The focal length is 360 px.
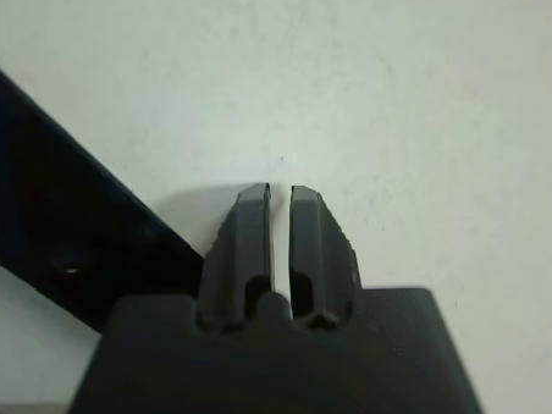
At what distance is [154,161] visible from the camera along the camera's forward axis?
0.10 m

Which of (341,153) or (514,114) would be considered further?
(514,114)

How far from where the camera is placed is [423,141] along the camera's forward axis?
149 millimetres

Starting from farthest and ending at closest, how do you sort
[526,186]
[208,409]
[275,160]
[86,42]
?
1. [526,186]
2. [275,160]
3. [86,42]
4. [208,409]

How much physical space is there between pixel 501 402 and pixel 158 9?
0.25m

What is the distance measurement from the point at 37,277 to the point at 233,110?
0.224 ft

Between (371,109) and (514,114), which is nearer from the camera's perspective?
(371,109)

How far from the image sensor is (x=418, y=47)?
142 mm

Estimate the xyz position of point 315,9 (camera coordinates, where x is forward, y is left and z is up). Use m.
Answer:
(0.119, -0.013, 0.065)

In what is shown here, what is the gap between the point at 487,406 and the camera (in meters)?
0.20

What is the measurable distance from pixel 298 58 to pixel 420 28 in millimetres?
59

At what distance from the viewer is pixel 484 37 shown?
16.1 cm

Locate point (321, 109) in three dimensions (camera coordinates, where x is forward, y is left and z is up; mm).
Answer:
(124, -16, 33)

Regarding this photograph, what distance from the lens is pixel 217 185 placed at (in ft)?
0.36

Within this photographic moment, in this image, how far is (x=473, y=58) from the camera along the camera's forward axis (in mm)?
158

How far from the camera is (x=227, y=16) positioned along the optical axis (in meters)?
0.11

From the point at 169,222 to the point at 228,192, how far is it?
0.066 ft

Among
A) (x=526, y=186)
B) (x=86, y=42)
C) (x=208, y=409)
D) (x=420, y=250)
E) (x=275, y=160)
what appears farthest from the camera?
(x=526, y=186)

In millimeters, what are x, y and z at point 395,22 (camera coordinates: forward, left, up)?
(136, -44, 69)

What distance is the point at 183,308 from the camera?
6.0 cm

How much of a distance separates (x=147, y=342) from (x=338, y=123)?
0.323ft

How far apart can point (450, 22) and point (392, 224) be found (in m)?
0.09

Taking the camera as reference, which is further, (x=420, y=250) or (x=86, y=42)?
(x=420, y=250)
